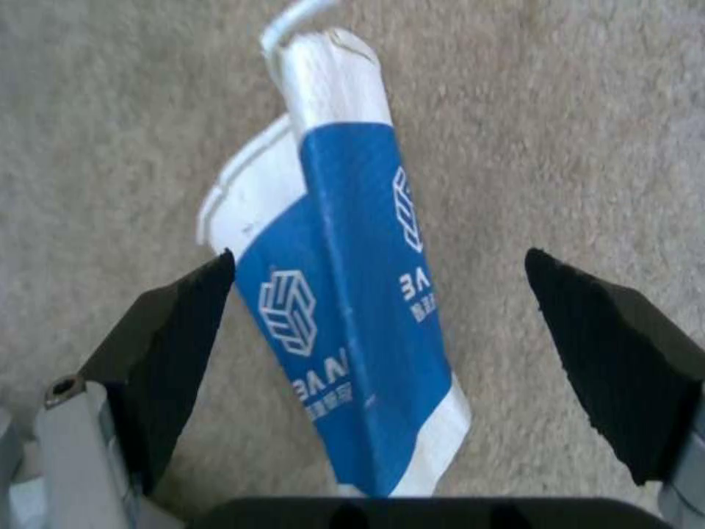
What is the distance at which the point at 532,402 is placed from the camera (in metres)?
0.149

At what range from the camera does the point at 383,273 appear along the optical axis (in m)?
0.122

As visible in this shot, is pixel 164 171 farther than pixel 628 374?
Yes

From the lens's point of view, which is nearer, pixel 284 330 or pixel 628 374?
pixel 628 374

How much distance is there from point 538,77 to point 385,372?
10.6 centimetres

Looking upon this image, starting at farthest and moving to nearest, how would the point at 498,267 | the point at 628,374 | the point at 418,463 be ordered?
the point at 498,267 > the point at 418,463 > the point at 628,374

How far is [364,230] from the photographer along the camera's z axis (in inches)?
4.64

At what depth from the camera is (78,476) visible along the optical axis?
5.9cm

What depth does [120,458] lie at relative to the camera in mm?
68

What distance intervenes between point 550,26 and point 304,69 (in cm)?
10.1

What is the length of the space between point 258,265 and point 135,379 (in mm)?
66

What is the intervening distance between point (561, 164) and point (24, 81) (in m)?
0.245

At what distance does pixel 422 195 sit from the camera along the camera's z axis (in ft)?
0.490

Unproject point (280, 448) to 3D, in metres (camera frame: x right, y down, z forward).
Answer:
(-0.034, 0.065, 0.168)

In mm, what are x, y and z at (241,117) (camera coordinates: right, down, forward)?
(-49, -50, 158)

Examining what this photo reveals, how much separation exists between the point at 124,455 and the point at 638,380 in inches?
4.33

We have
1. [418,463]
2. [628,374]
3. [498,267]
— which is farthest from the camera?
[498,267]

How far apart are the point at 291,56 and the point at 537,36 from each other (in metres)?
0.099

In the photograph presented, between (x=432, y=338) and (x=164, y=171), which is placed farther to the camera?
(x=164, y=171)

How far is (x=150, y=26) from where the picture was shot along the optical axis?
0.160 m

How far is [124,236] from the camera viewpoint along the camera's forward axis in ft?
0.555

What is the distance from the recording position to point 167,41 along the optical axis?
0.160 metres

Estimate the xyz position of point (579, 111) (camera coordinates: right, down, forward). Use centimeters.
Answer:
(8.9, -4.6, 13.9)
